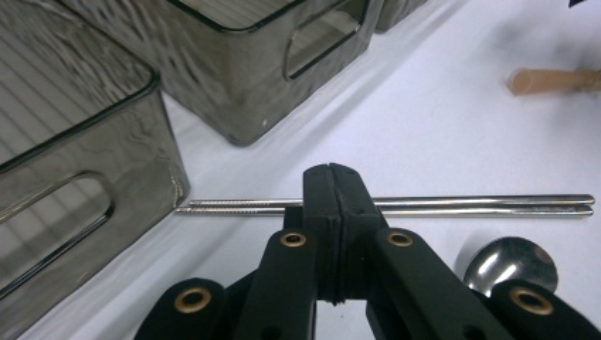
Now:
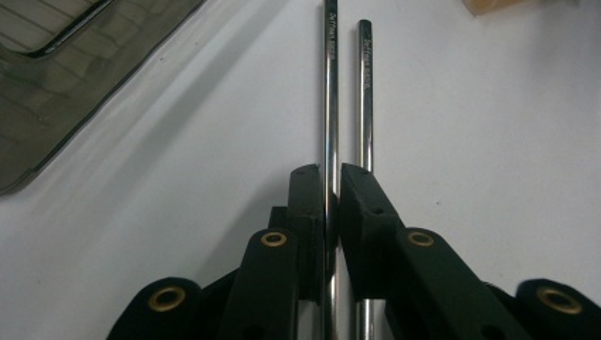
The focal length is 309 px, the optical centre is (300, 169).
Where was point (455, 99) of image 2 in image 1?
[498, 142]
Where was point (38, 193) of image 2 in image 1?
[259, 148]
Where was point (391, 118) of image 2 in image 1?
[454, 145]
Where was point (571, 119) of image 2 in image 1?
[584, 167]
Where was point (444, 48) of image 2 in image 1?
[491, 112]
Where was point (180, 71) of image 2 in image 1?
[330, 101]
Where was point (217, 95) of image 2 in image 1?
[350, 116]
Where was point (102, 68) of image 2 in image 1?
[301, 91]
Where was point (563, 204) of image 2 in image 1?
[574, 216]
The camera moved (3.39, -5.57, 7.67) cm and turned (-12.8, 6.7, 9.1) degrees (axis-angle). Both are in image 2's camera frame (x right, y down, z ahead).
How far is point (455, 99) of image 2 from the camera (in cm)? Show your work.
Match in image 1: (498, 142)
Lens distortion: small
Corrected for the turn = (498, 142) rotated by (12.8, -6.7, -9.1) degrees = (448, 46)
Shift in y = 46 - 99 = -53 px
Pixels from centre = 46 - 169 = -123 px
Depth = (focal length * move down - pixels from centre * move ahead) / shift = (309 * (-5.57) - (-123) * 7.67) / (-53) = (-1721.13 - (-943.41)) / (-53) = -777.72 / (-53) = 14.7 cm
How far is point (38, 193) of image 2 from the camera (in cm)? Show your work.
Match in image 1: (259, 148)
Lens distortion: small
Corrected for the turn = (259, 148) rotated by (12.8, -6.7, -9.1) degrees = (210, 86)
Shift in x = 210 - 38 = 172 px
Pixels from centre = 210 - 300 = -90 px
Depth = (focal length * move right - pixels from centre * move ahead) / shift = (309 * 3.39 - (-90) * 7.67) / 172 = (1047.51 - (-690.3)) / 172 = 1737.81 / 172 = 10.1 cm
